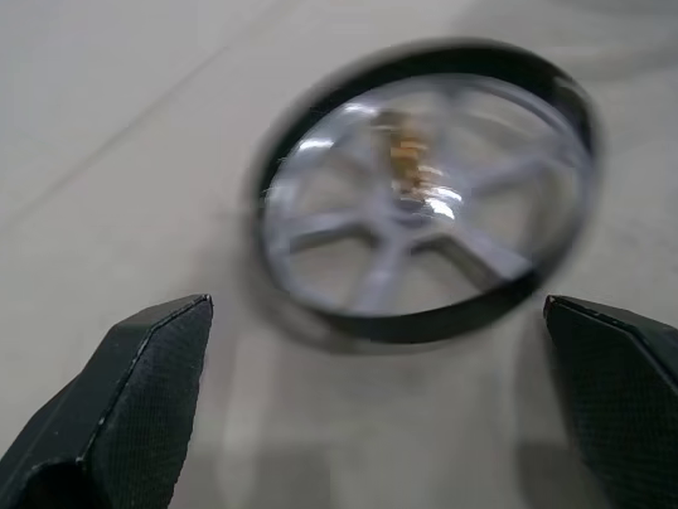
> Can you estimate how far the spoked rotor @ (420,205) is from the point at (129,473)? No need to be exact.
about 0.09 m
> Tell me how much more distant the spoked rotor @ (420,205) is than the point at (407,408). No need to be exact.
about 0.02 m
> Do you think the point at (557,392) or the point at (129,473) is closer to the camera?
the point at (129,473)
> distance from camera to the point at (634,460)? No need to be exact.
about 0.07 m
> Can you estimate how far the point at (201,308) is from the point at (421,67)? No need to be exact.
about 0.10 m
> How far apart, point to point, are the point at (531,418) and the point at (634,460)? No need to be exact.
about 0.03 m
